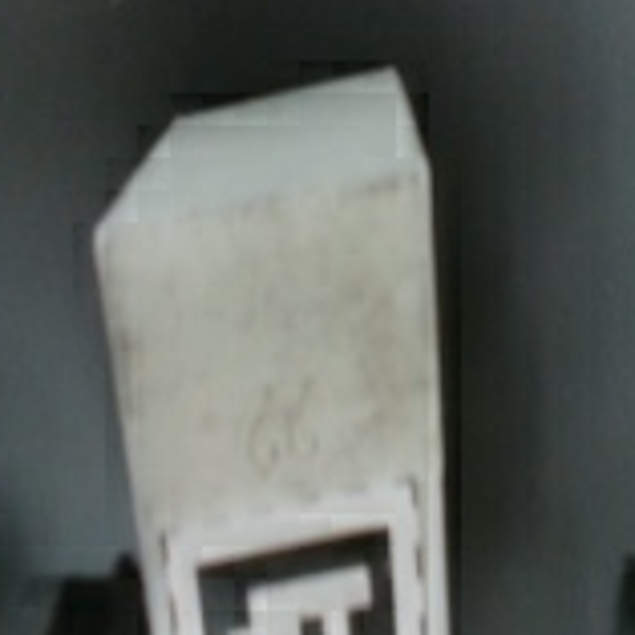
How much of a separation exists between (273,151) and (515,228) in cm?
4.1

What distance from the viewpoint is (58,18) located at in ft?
0.28

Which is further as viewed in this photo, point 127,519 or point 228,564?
point 127,519

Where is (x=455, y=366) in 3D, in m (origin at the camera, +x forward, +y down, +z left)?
(0.093, 0.004, -0.020)

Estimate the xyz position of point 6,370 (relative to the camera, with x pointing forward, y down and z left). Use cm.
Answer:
(9.5, 0.4, 4.5)

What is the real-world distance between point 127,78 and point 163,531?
38mm

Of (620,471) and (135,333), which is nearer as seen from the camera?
(135,333)

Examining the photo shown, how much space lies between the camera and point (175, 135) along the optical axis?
3.02 inches

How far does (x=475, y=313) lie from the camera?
3.59 inches

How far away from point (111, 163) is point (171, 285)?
0.109 feet

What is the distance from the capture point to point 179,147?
70mm

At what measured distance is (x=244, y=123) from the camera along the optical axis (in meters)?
0.07

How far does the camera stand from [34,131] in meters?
0.09

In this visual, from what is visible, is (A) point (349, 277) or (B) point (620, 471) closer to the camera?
(A) point (349, 277)

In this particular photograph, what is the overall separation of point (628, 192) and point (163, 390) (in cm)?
6.4

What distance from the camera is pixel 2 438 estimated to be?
0.319ft

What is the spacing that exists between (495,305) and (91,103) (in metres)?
0.06

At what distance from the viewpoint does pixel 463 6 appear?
0.271ft

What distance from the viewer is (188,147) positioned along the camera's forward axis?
69mm

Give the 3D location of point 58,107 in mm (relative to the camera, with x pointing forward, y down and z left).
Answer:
(87, -16, 35)
